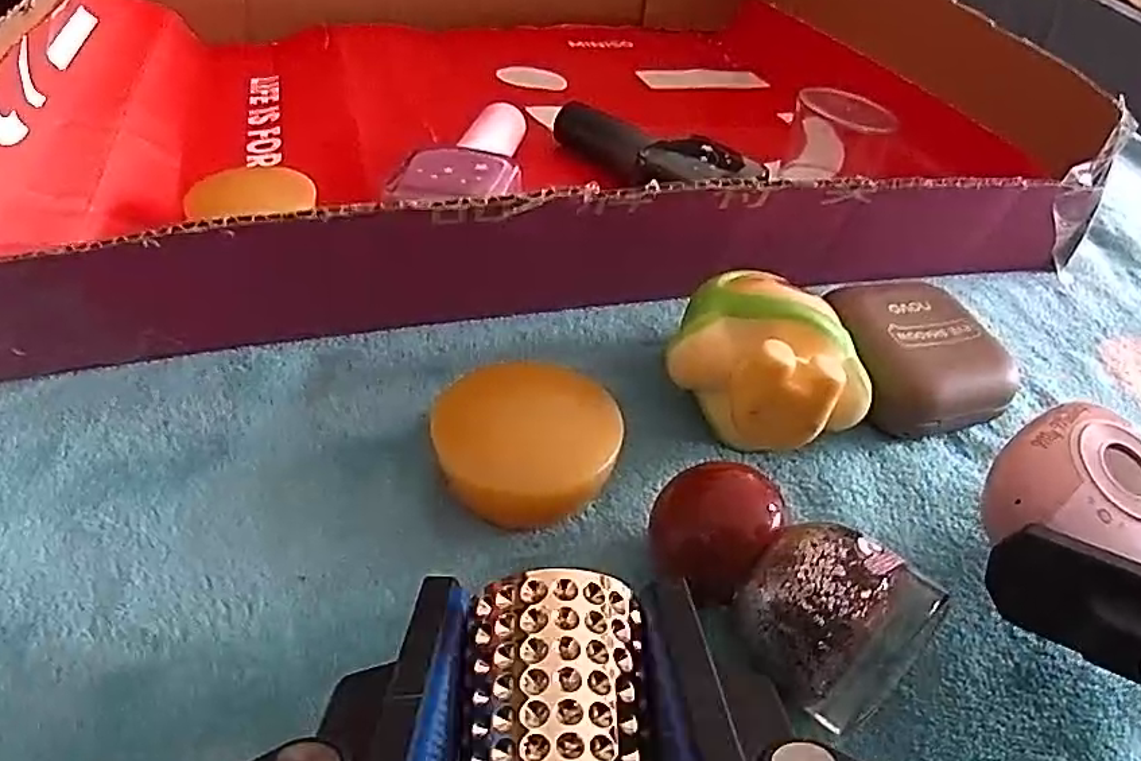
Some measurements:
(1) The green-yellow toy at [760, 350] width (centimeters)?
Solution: Approximately 4 cm.
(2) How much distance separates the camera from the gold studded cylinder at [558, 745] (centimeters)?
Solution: Approximately 9 cm.
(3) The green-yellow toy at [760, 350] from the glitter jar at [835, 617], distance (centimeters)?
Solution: Approximately 6 cm.
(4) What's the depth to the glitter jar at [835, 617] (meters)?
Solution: Approximately 0.12 m.
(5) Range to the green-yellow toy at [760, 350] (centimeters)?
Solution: Approximately 16 cm.
